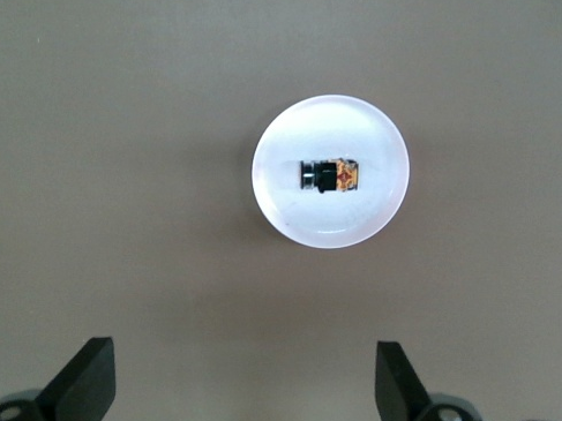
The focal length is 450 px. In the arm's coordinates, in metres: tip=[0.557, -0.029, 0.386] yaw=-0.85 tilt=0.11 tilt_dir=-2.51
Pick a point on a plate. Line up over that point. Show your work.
Plate: pixel (334, 144)
Going straight down, the gripper lands at: (269, 169)
Offset right in the image ≈ 0.077 m
Offset up in the image ≈ 0.029 m
Image right, in the arm's axes = (cos(yaw), sin(yaw)) = (cos(-0.85), sin(-0.85)) = (0.660, -0.751)
Image up, in the arm's axes = (-sin(yaw), cos(yaw)) = (0.751, 0.660)
Move = offset right × image right + offset up × image up = 0.077 × (0.660, -0.751) + 0.029 × (0.751, 0.660) = (0.073, -0.039) m
New position = tip + move = (0.557, -0.029) + (0.073, -0.039) = (0.630, -0.068) m
Length of the move = √(0.073² + (-0.039)²) = 0.083 m
Lined up before moving (within 0.02 m)? 0.083 ≥ 0.02, so no
